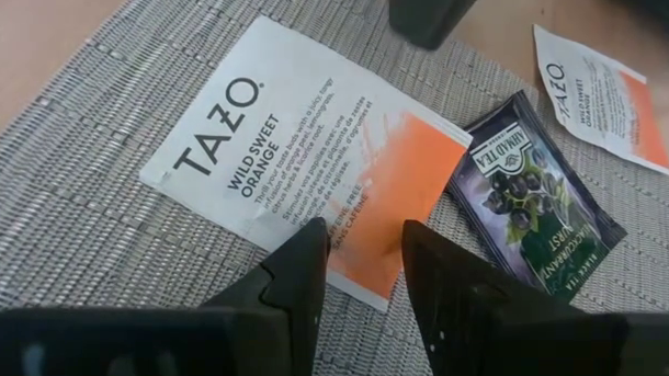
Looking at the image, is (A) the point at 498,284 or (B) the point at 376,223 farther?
(B) the point at 376,223

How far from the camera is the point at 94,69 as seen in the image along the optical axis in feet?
0.36

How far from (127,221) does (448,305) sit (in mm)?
88

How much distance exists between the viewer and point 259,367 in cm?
4.7

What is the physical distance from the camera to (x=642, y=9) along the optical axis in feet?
0.74

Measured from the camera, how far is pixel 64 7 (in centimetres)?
11.2

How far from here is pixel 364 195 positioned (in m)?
0.12

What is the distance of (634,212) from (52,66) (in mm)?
239

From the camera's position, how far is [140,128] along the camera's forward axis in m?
0.11

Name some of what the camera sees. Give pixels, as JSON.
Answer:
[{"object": "white-and-orange tea sachet", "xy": [295, 154]}]

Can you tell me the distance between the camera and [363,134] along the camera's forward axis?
124mm

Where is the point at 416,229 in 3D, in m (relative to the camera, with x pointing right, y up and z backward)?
(0.023, -0.012, -0.100)

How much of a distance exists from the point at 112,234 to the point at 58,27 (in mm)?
69

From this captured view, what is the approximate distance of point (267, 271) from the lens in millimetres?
73

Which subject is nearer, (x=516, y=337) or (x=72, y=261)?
(x=516, y=337)

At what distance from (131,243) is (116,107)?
4.3cm

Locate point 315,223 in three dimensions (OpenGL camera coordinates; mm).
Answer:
(-6, -10, -103)

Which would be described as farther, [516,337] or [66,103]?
[66,103]
